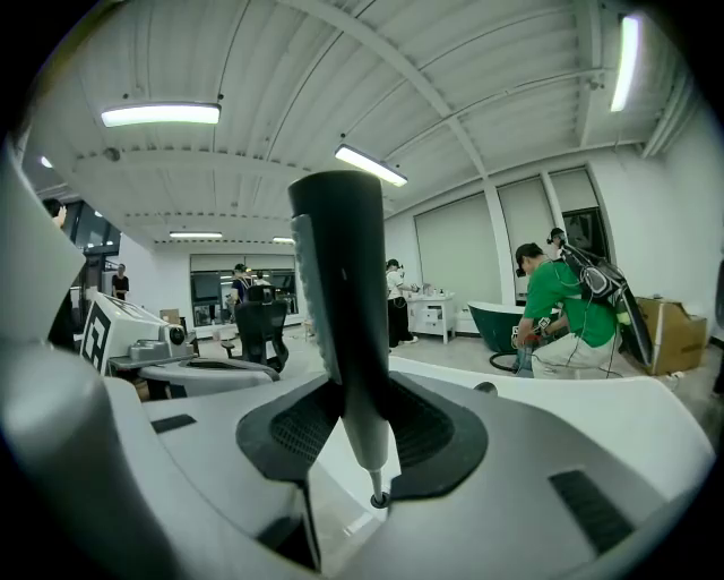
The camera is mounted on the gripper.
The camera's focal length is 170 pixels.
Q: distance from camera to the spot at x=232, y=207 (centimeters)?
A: 281.6cm
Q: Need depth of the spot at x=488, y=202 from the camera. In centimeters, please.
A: 241.5cm
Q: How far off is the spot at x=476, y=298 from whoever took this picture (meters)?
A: 2.823m
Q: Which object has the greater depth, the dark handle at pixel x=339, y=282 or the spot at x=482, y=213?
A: the spot at x=482, y=213
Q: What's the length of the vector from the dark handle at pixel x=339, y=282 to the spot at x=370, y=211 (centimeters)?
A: 3.0cm
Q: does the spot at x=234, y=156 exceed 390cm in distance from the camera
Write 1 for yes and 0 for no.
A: 0
